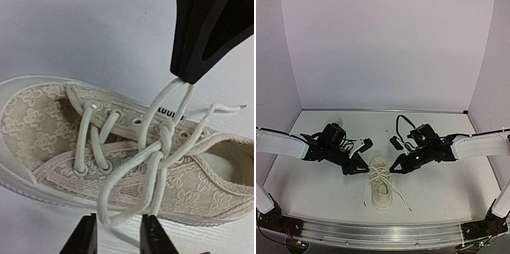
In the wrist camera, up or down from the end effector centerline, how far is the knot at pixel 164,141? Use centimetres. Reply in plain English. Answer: In tool coordinates, the vertical delta from the gripper's pointing axis to the knot at pixel 164,141 is 1.3 cm up.
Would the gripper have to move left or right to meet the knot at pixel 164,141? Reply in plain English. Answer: The side of the gripper that the knot at pixel 164,141 is on is the right.
